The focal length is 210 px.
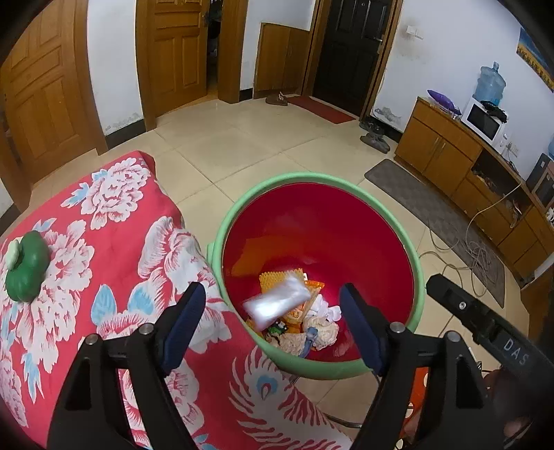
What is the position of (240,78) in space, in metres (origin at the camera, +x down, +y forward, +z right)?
(-1.482, 1.704, -0.332)

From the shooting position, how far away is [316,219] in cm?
32.4

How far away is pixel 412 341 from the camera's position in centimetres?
6.0

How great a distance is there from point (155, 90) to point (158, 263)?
2.003 meters

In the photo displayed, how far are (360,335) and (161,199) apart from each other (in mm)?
231

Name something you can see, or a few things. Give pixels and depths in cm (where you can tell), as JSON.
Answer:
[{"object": "green-rimmed red bin", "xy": [312, 178], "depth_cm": 27.9}, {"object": "clear plastic bag", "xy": [277, 305]}, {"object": "red floral cloth", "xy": [104, 242], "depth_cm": 17.0}]

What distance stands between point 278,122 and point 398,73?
1322 millimetres

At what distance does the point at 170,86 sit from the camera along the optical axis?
1.504 meters

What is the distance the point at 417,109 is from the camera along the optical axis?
3.536ft

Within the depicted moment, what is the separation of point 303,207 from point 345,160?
1.218 meters

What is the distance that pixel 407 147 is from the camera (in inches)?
52.12

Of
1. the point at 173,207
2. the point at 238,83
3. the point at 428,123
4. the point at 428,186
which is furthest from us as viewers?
the point at 238,83

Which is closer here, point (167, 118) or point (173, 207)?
point (173, 207)

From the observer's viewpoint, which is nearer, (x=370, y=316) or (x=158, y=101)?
(x=370, y=316)

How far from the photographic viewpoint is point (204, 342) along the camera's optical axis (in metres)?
0.134

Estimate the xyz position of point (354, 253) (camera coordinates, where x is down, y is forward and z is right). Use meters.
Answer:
(0.040, 0.332, 0.131)

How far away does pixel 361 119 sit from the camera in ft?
6.293

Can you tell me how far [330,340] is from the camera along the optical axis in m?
0.321
